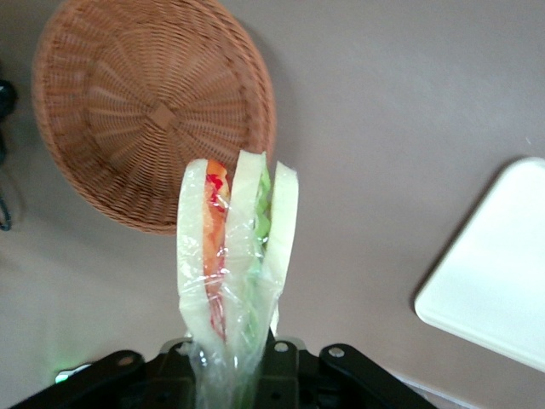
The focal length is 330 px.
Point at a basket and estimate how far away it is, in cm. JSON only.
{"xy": [148, 87], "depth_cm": 41.9}
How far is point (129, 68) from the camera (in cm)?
41.2
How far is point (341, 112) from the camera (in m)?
0.414
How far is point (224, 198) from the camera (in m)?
0.125
